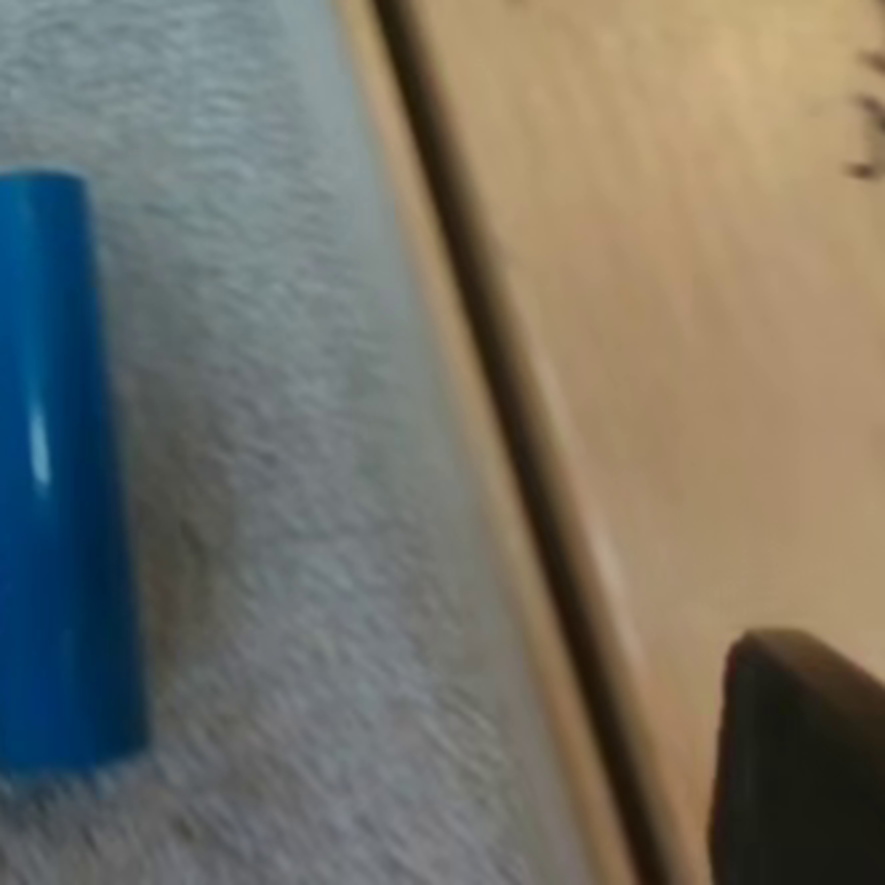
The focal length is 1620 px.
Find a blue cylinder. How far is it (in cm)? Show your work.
Location: (30, 385)
Edges: (5, 177), (74, 770)
Span in the image = √((74 − 5)² + (770 − 177)²) = 597 px
Physical span ≈ 6.3 cm
Depth = focal length × physical span ÷ span in the image = 1620 × 6.3 ÷ 597 = 17.1 cm
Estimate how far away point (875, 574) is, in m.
0.189
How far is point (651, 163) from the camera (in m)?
0.195
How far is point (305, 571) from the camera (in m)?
0.185
